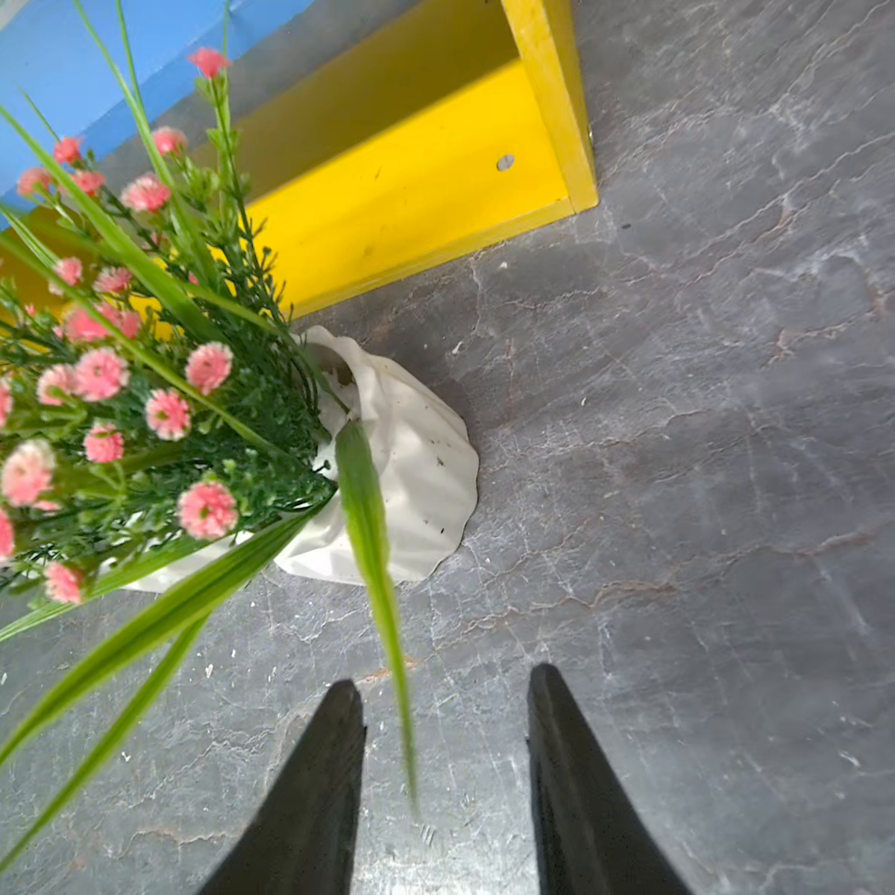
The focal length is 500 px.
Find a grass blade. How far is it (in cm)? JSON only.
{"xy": [359, 486], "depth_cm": 15.0}
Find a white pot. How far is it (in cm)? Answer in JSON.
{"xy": [424, 455], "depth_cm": 18.7}
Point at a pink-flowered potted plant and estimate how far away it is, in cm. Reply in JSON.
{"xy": [135, 426], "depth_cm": 11.1}
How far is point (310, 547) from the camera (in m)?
0.173
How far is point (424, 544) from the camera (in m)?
0.205
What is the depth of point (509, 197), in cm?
26.0
